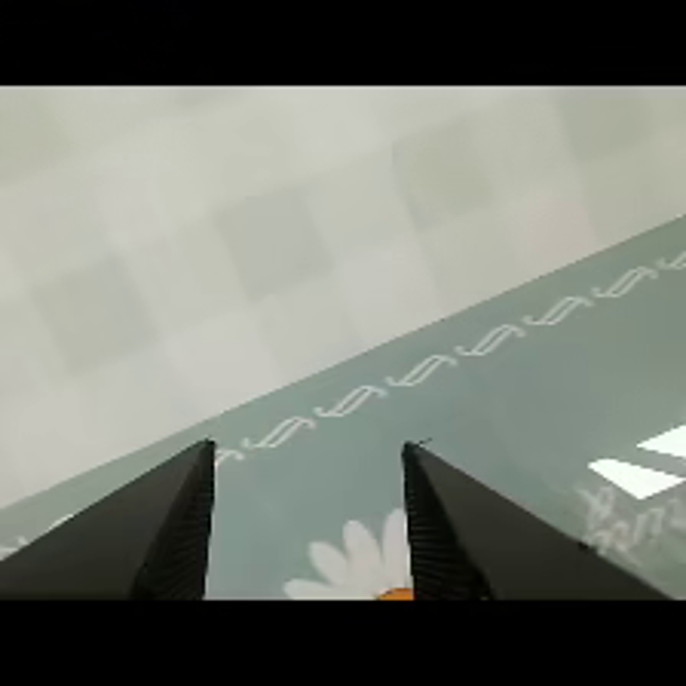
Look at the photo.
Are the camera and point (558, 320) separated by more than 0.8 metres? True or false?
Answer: false
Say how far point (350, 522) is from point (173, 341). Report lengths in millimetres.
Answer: 117 millimetres
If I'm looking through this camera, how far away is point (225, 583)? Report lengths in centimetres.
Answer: 33.5 centimetres
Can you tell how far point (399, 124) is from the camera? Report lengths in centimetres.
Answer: 30.4 centimetres
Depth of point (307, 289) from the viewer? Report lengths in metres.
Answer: 0.311 metres
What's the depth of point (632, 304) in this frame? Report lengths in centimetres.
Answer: 34.4 centimetres
